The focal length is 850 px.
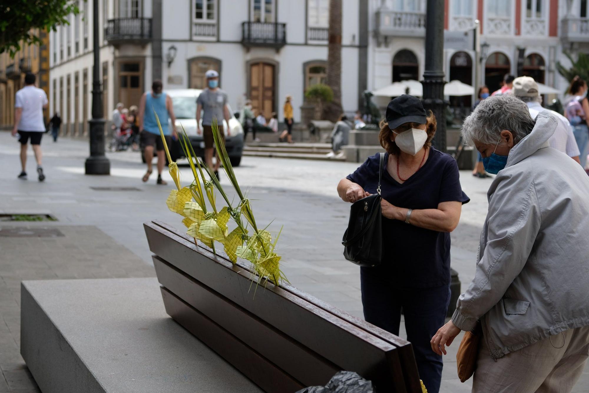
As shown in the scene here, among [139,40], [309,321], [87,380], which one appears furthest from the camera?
[139,40]

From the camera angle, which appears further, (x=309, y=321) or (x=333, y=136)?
(x=333, y=136)

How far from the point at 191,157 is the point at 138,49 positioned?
131ft

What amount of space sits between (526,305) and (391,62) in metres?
42.0

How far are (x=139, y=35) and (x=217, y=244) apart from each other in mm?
36416

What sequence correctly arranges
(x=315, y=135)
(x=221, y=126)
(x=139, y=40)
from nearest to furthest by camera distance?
(x=221, y=126) → (x=315, y=135) → (x=139, y=40)

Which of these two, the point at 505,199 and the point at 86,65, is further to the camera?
the point at 86,65

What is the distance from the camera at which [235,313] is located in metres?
3.23

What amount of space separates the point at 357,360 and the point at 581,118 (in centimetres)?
1047

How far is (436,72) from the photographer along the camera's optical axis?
19.2 feet

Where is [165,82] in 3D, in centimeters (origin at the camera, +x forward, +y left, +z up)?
(4212, 638, 565)

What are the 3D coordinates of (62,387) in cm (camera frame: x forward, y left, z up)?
(374, 102, -84)

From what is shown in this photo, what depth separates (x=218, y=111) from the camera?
15.1m

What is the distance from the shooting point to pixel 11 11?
930 centimetres

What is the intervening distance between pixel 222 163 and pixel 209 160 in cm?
1201

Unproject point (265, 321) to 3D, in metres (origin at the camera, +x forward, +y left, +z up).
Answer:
(2.98, 0.10, -0.44)

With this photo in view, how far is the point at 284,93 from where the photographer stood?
43469 mm

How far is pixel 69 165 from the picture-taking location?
20.3m

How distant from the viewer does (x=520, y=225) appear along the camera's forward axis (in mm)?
2555

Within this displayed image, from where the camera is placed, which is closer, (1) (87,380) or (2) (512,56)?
(1) (87,380)

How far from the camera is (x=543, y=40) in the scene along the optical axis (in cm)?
4406

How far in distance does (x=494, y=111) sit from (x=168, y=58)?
40084mm

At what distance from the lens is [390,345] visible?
224 cm
